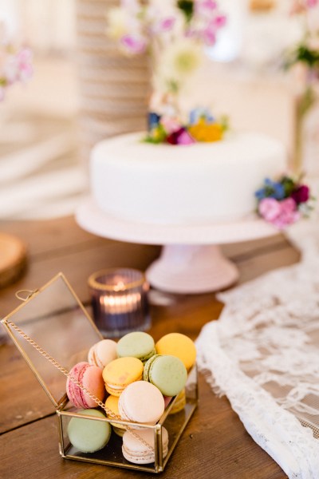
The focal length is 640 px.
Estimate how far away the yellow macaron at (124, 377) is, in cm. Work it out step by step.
Edge pixels: (102, 376), (142, 376)
Real size ≈ 5.4 cm
Apparent size = 142 - 102 = 40 px
Distance from the camera = focal length × real size / apparent size = 640 × 5.4 / 40 = 86.4 cm
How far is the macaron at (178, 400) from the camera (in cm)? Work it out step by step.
Edge pixels: (184, 389), (173, 414)
Real size ≈ 4.1 cm
Apparent size = √((184 - 173)² + (414 - 389)²) = 27 px
Distance from the camera = focal length × real size / apparent size = 640 × 4.1 / 27 = 97.2 cm
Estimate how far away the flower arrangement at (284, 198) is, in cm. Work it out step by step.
Edge pixels: (256, 198), (313, 199)
Real size ≈ 12.6 cm
Apparent size = √((313 - 256)² + (199 - 198)²) = 57 px
Distance from the camera = focal length × real size / apparent size = 640 × 12.6 / 57 = 141.5 cm
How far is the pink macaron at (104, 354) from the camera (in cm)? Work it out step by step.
Edge pixels: (102, 339), (102, 369)
Real size ≈ 4.3 cm
Apparent size = 369 - 339 = 30 px
Distance from the camera = focal length × real size / apparent size = 640 × 4.3 / 30 = 91.7 cm
